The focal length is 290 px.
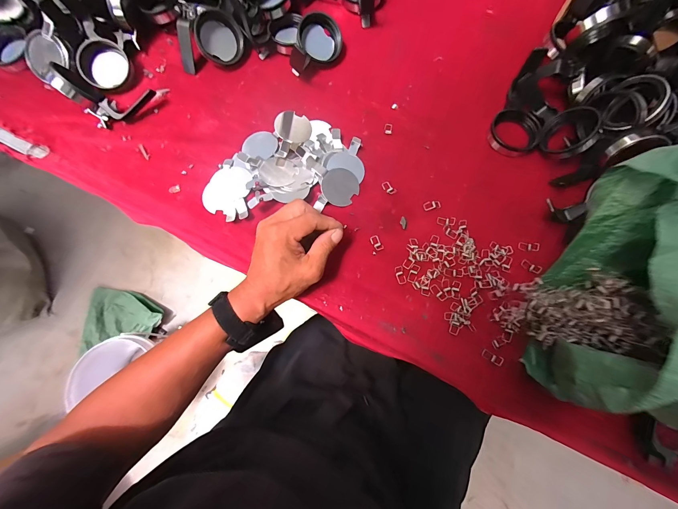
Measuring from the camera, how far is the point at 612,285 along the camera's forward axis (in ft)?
0.845

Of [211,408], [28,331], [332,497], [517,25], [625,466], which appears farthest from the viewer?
[28,331]

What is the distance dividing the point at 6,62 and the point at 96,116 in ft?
0.633

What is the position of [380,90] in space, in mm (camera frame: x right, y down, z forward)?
(68, -268, 469)

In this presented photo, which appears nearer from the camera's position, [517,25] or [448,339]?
[448,339]

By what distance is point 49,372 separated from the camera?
46.80 inches

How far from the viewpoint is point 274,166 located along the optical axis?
41.9 centimetres

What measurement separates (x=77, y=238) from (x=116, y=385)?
4.252 ft

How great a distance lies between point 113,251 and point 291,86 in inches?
46.49

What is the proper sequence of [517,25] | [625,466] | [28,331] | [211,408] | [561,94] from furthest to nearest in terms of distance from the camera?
[28,331], [211,408], [517,25], [561,94], [625,466]

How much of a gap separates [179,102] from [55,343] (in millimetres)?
1306

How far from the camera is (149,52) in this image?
1.604 feet

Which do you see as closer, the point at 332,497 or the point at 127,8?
the point at 332,497

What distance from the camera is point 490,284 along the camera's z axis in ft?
1.255

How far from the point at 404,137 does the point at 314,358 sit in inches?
15.39

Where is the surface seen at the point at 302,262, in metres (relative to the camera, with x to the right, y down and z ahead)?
(-0.043, 0.010, 0.334)

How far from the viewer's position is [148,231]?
1.200 metres

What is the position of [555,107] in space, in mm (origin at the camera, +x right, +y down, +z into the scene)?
(331, -224, 437)

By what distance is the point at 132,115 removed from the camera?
45.9 cm

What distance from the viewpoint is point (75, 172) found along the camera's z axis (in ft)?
1.466

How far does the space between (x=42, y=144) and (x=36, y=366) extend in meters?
1.236

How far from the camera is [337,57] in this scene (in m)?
0.485

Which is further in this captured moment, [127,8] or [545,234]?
[127,8]
